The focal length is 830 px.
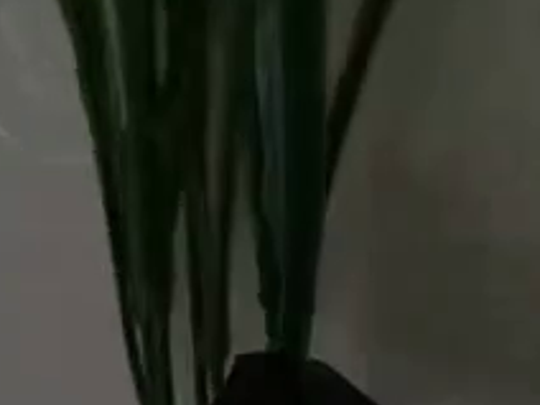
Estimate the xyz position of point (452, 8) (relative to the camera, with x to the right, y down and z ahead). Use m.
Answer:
(0.024, -0.026, 0.114)

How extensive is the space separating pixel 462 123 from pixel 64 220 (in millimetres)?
72

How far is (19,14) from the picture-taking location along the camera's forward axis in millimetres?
151

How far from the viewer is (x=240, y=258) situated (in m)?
0.129

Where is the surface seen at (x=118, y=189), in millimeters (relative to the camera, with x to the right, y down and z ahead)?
(-24, -2, 133)

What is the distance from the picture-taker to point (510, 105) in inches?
4.36

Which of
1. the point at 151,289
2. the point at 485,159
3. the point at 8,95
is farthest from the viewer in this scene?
the point at 8,95

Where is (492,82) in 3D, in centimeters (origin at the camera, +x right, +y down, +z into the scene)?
(2.9, -1.5, 11.2)

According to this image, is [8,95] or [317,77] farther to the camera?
[8,95]

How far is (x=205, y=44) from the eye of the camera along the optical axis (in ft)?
0.410

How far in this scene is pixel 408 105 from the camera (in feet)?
0.386

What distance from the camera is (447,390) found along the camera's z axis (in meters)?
0.116

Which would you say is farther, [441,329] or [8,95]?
[8,95]

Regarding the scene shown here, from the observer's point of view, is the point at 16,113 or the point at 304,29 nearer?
the point at 304,29

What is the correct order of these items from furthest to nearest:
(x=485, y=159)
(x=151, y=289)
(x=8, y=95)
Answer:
(x=8, y=95)
(x=151, y=289)
(x=485, y=159)

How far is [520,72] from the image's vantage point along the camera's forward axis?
0.110m

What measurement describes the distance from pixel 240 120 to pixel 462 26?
3.4cm

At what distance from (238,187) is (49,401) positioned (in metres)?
0.057

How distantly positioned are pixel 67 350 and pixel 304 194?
57 mm

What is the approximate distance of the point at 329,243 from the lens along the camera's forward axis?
0.126m

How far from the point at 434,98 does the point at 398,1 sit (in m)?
0.015

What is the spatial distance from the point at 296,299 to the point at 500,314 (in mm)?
28

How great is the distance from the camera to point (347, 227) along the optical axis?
0.124 metres
